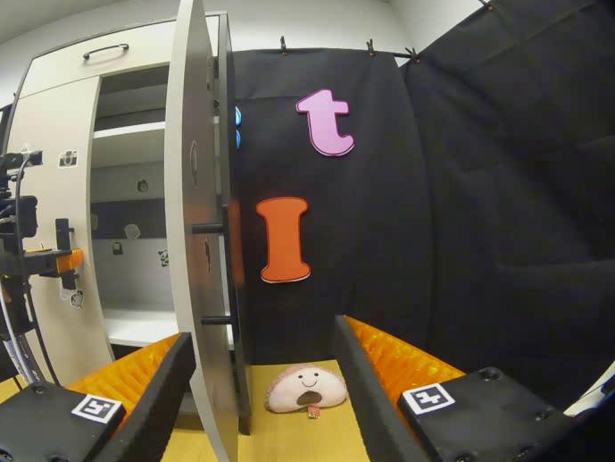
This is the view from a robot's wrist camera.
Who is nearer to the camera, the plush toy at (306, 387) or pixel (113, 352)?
pixel (113, 352)
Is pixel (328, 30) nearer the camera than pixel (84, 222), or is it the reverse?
pixel (84, 222)
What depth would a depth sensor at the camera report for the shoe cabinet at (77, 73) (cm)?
35.7 cm
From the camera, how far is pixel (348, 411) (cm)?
66.2 cm
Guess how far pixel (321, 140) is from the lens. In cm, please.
89.4 cm
